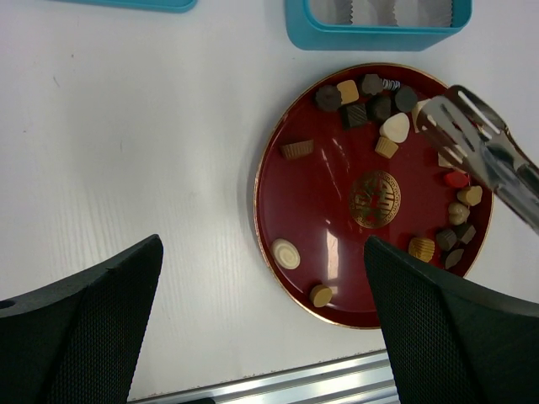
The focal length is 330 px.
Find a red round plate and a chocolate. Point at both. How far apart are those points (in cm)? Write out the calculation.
Red round plate: pixel (306, 195), depth ≈ 37.1 cm
Chocolate: pixel (328, 98), depth ≈ 34.8 cm
Gap in the image plane ≈ 10.4 cm
Depth gap = 37.1 - 34.8 = 2.3 cm
Straight-line distance = √(gap in the image plane² + depth gap²) = √(10.4² + 2.3²) = 10.7 cm
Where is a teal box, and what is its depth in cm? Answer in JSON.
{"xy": [309, 34], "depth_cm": 32.3}
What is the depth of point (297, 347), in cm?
39.2
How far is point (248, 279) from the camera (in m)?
0.369
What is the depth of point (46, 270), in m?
0.320
